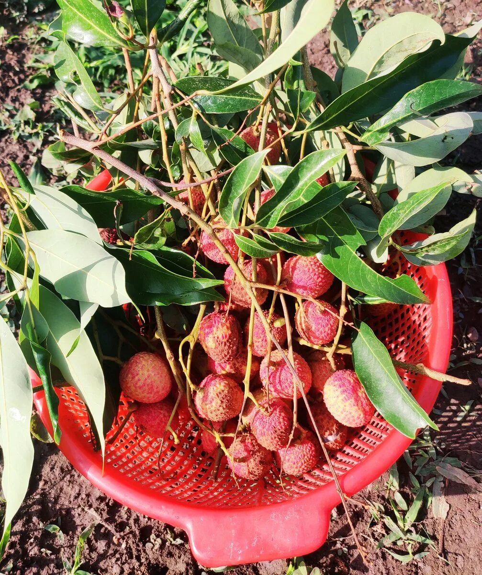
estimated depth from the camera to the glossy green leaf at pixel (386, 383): 19 inches.
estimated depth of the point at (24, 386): 18 inches.
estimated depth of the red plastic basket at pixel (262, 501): 22 inches.
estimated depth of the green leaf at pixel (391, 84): 17 inches.
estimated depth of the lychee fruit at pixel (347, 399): 20 inches.
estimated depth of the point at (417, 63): 17 inches.
